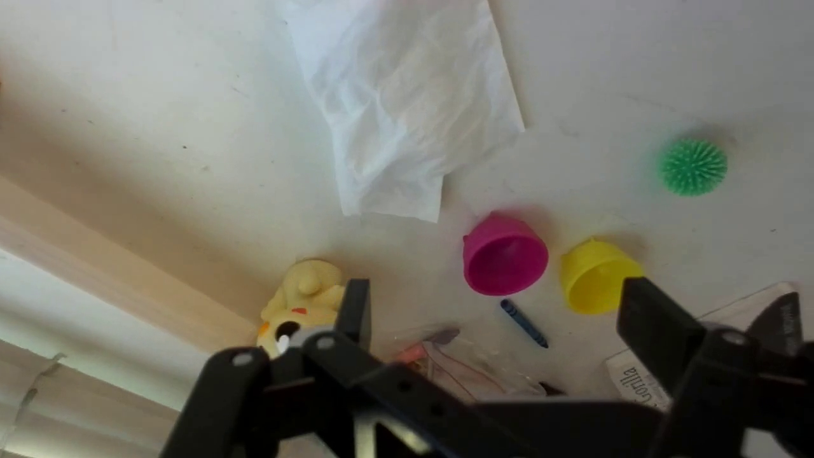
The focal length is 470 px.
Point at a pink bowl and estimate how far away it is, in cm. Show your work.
Location: (490, 274)
Endpoints: (469, 285), (532, 231)
Apparent span = √((532 − 469)² + (285 − 231)²) = 83 px
True span ≈ 5.9 cm
Distance from the camera = focal length × true span / apparent span = 470 × 5.9 / 83 = 33.4 cm
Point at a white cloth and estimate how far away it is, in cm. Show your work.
Location: (405, 72)
Endpoints: (327, 120), (505, 65)
Apparent span = √((505 − 327)² + (120 − 65)²) = 186 px
True span ≈ 10.4 cm
Distance from the camera = focal length × true span / apparent span = 470 × 10.4 / 186 = 26.3 cm
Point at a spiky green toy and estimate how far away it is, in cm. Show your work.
Location: (694, 159)
Endpoints: (693, 139), (693, 195)
Apparent span = 195 − 139 = 56 px
True span ≈ 3.7 cm
Distance from the camera = focal length × true span / apparent span = 470 × 3.7 / 56 = 31.1 cm
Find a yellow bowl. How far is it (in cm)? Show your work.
Location: (598, 266)
Endpoints: (570, 307), (617, 247)
Apparent span = √((617 − 570)² + (307 − 247)²) = 76 px
True span ≈ 5.7 cm
Distance from the camera = focal length × true span / apparent span = 470 × 5.7 / 76 = 35.2 cm
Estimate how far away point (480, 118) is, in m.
0.276
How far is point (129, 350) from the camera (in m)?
0.298
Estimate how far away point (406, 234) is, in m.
0.333
